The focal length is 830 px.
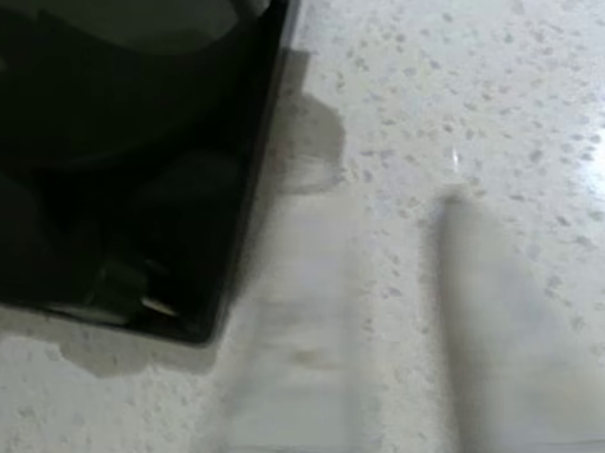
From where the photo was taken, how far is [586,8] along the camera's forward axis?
24.6 cm

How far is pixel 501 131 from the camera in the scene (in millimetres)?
243

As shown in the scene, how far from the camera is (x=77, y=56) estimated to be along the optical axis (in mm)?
204

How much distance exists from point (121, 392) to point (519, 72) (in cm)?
15.4

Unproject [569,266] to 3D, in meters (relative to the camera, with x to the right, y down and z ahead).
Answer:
(0.075, 0.012, 0.229)

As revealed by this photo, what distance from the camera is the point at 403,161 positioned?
24.8 cm

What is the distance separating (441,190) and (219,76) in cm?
7.3

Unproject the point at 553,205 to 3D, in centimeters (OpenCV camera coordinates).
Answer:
(7.2, -0.6, 23.4)

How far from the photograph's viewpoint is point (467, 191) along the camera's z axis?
24.1 cm

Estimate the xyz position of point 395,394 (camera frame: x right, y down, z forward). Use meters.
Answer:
(0.027, 0.048, 0.232)

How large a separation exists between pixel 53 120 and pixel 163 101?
31mm

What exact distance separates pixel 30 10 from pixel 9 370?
0.419 ft

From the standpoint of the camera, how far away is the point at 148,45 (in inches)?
8.47

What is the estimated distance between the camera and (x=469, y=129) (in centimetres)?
24.5

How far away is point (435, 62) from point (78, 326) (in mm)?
138

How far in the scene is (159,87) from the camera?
23.1 centimetres

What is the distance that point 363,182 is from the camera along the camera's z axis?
9.82 inches
